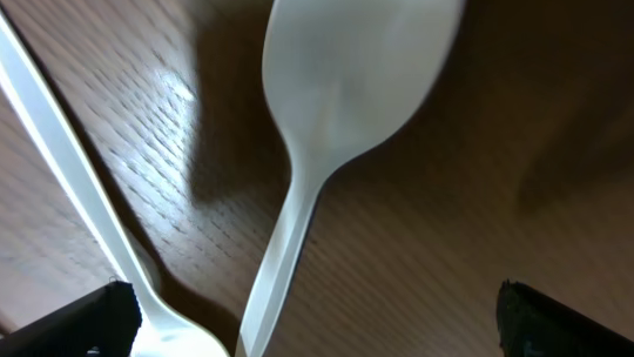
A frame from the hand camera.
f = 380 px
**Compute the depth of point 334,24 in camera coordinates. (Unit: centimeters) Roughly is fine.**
9 cm.

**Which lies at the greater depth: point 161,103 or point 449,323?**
Point 449,323.

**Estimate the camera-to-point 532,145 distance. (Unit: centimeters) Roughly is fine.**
10 cm.

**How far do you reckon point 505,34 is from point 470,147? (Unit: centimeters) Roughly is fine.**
3 cm.

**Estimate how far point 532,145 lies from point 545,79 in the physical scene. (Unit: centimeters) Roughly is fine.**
2 cm.

